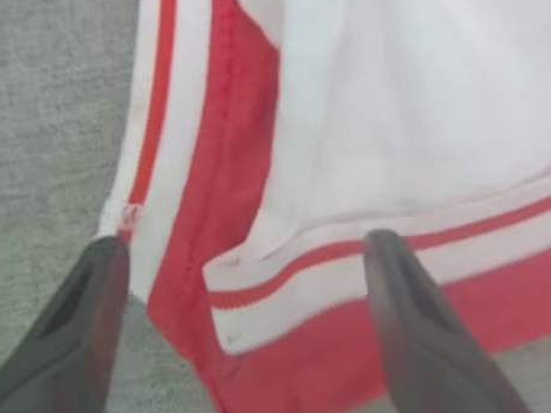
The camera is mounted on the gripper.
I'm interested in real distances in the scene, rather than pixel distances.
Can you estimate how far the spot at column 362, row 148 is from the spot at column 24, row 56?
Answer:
7.8 centimetres
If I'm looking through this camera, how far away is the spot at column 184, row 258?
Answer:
13.2 centimetres
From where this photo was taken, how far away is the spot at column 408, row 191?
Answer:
12.6 centimetres
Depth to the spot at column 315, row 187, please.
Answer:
12.4 centimetres
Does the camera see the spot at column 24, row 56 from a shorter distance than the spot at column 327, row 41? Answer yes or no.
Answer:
No
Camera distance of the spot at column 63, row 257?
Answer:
13.1 centimetres
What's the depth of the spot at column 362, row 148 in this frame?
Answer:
12.3 centimetres
